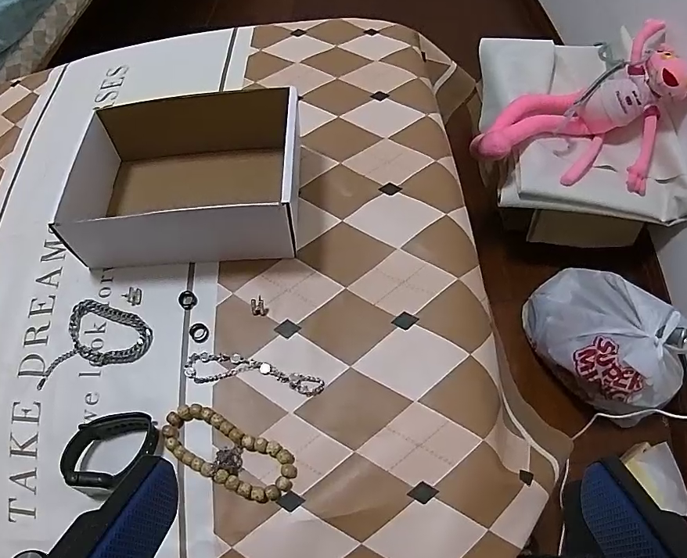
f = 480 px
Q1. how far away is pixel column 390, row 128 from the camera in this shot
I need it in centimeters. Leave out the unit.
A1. 43.1

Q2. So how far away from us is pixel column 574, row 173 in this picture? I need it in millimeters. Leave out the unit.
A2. 722

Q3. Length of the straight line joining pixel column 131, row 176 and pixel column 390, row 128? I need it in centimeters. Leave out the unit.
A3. 24.2

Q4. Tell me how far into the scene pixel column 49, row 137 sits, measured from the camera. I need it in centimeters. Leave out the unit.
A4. 44.3

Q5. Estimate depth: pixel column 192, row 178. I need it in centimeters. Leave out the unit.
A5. 40.5

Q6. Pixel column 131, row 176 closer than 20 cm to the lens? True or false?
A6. False.

